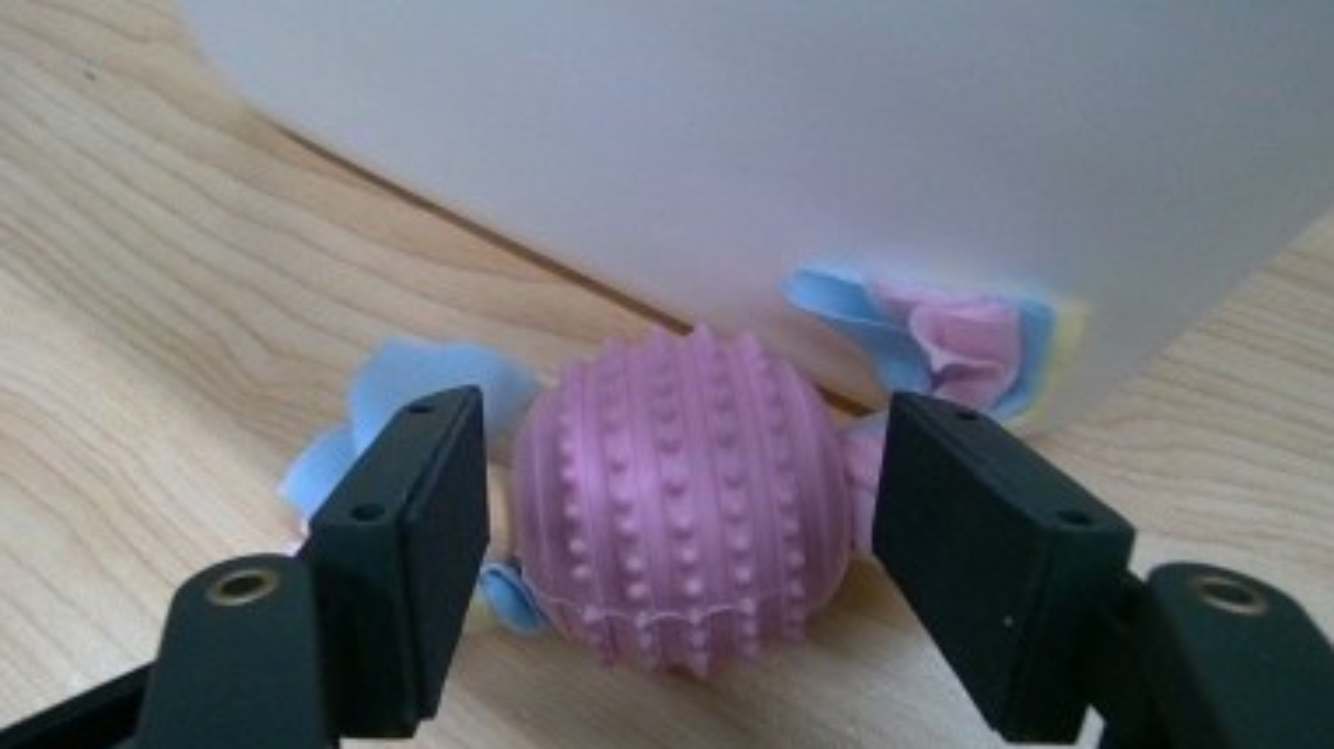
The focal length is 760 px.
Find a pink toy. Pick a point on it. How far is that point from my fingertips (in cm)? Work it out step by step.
Where the fingertips would meet: pixel (682, 464), depth ≈ 11.2 cm
Pink toy: pixel (681, 491), depth ≈ 9.3 cm
Ahead = object depth − fingertip depth = 9.3 − 11.2 = -1.9 cm
Right of the fingertips ≈ -0.2 cm
Down from the fingertips ≈ 0.2 cm
Total distance = √(ahead² + right² + down²) = √((-1.9)² + (-0.2)² + 0.2²) = 1.9 cm
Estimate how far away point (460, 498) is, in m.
0.09
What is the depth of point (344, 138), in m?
0.19
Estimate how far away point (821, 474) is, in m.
0.10
